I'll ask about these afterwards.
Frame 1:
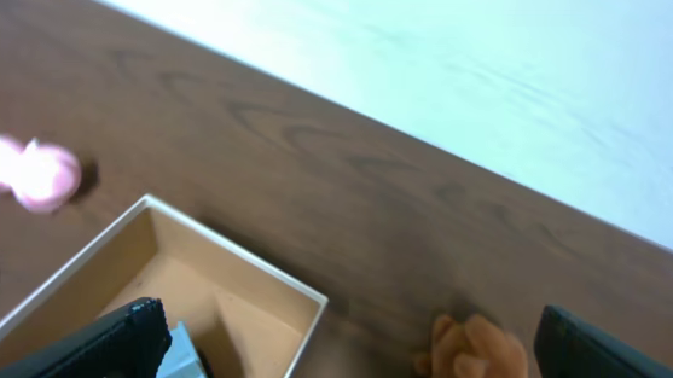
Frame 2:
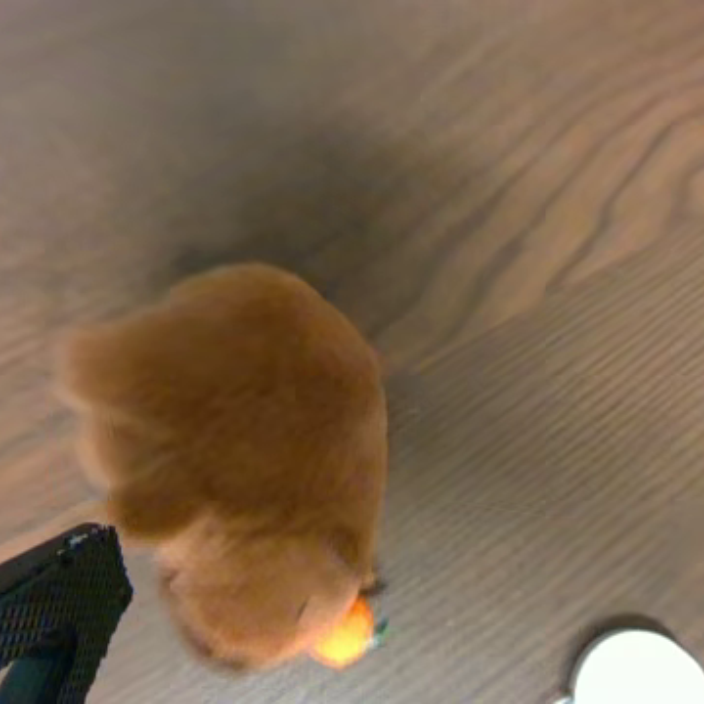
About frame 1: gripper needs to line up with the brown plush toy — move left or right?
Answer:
right
